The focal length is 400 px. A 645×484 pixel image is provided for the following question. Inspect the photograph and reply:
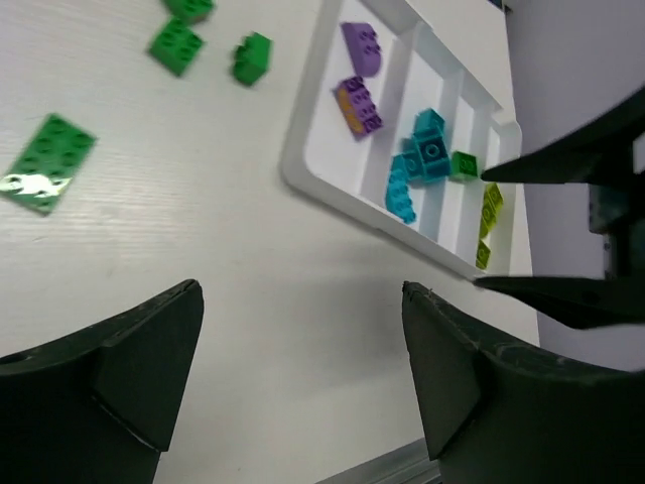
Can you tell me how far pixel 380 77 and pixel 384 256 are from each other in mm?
220

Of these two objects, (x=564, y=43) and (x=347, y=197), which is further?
(x=564, y=43)

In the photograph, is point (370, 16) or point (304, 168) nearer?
point (304, 168)

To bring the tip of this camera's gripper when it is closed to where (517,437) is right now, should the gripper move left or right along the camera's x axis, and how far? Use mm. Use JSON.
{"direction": "right", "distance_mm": 38}

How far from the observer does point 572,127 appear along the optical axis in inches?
26.53

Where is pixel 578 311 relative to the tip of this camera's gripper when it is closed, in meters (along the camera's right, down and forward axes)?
(0.172, 0.025, 0.098)

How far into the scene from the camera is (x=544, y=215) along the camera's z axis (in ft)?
2.30

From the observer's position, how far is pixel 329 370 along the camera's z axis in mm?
394

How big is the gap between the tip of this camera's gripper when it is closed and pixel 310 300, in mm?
243

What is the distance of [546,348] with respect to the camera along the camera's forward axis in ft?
2.28

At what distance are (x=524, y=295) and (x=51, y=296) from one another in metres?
0.32

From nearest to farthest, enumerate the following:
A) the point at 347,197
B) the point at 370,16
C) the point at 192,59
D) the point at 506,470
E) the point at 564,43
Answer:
the point at 506,470 → the point at 192,59 → the point at 347,197 → the point at 370,16 → the point at 564,43

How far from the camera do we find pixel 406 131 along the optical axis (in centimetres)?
49.9

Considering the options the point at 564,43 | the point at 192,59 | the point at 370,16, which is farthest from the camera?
the point at 564,43

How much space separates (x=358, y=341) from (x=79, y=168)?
301 mm

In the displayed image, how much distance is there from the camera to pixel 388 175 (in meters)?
0.41

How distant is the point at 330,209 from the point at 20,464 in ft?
1.20

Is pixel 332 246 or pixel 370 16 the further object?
pixel 370 16

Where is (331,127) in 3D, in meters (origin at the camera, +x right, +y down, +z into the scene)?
(0.017, -0.127, 0.426)

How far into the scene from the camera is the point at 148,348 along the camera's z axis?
0.10m

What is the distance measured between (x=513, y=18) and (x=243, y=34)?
25.25 inches

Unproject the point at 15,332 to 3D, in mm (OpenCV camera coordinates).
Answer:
(-192, 55, 250)

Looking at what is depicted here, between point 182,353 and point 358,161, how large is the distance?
0.35m

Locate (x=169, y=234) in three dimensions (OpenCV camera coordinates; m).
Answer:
(-0.116, -0.009, 0.314)

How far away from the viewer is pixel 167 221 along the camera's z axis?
1.033 ft

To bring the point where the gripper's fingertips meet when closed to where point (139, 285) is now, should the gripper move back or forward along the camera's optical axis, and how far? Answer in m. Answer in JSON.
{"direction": "forward", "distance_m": 0.148}

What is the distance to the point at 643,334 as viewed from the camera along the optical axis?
23.48 inches
